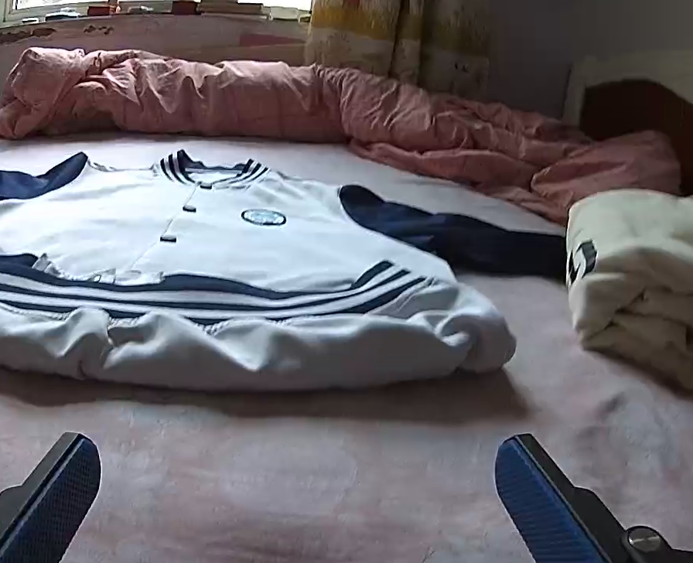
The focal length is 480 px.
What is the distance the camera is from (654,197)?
448 millimetres

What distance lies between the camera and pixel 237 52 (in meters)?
1.356

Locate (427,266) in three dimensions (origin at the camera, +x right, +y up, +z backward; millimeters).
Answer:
(81, 15, -470)

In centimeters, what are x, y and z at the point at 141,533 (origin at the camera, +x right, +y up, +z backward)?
(-8.3, -10.5, -16.5)

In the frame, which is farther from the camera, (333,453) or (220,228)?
(220,228)

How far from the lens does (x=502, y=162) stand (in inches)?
37.37

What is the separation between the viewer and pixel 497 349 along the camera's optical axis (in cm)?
30.3

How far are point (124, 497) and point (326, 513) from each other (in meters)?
0.091

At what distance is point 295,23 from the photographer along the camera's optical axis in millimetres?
1360

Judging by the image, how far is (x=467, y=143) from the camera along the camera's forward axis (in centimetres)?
101.4

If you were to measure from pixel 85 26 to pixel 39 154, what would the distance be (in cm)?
73.3

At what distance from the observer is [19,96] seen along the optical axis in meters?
0.912

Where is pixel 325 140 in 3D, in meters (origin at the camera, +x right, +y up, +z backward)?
(-0.052, 0.372, -1.219)

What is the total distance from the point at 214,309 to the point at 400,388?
0.136m

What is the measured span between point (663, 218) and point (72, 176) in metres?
0.789

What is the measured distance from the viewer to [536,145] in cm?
96.0

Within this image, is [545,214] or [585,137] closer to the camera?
[545,214]

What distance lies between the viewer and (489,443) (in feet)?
0.848

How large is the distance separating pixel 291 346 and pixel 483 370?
133 mm

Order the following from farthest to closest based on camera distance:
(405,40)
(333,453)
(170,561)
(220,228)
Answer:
(405,40)
(220,228)
(333,453)
(170,561)

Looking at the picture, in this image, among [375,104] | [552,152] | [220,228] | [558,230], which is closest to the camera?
[220,228]

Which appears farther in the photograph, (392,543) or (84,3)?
(84,3)

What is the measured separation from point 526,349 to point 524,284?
160 mm
